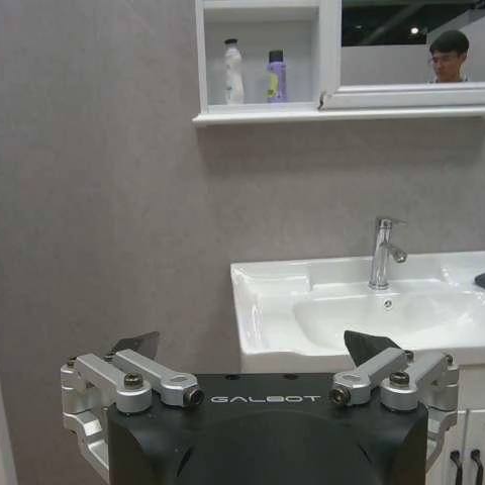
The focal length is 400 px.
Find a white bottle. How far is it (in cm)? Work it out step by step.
Position in the image: (233, 56)
Endpoints: (233, 38), (235, 104)
Apparent size = √((235 − 233)² + (104 − 38)²) = 66 px
Actual size ≈ 14.4 cm
Depth = focal length × actual size / apparent size = 400 × 14.4 / 66 = 87.3 cm
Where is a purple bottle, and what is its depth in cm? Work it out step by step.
Position in the image: (276, 56)
Endpoints: (277, 51), (277, 102)
Apparent size = 102 − 51 = 51 px
Actual size ≈ 11.5 cm
Depth = focal length × actual size / apparent size = 400 × 11.5 / 51 = 90.2 cm
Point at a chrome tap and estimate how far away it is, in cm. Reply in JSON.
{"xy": [384, 248], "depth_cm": 101.3}
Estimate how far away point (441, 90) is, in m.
0.915
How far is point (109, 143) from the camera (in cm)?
100.5
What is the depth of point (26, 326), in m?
1.093
